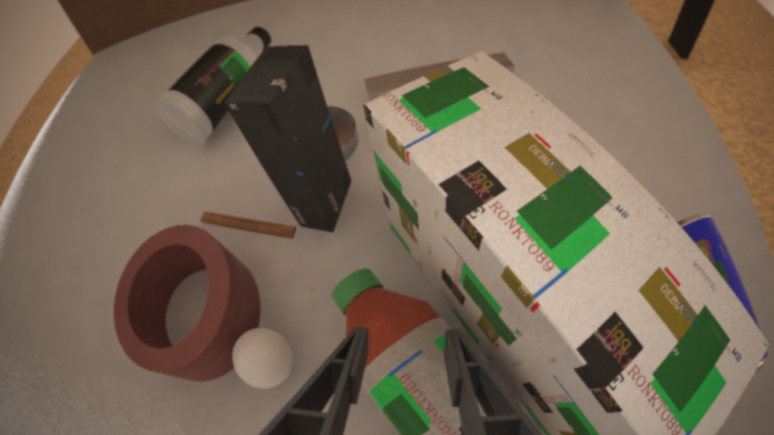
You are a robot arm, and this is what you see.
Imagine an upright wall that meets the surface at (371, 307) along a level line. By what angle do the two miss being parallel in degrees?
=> 56
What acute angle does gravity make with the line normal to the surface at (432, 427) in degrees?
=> 25
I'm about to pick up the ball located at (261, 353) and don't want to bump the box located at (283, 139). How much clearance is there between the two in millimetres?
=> 86
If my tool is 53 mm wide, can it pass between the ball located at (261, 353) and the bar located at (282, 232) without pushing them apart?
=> yes
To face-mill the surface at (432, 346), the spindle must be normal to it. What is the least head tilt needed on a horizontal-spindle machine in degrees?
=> 64
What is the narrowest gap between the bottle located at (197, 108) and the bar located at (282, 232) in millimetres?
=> 80
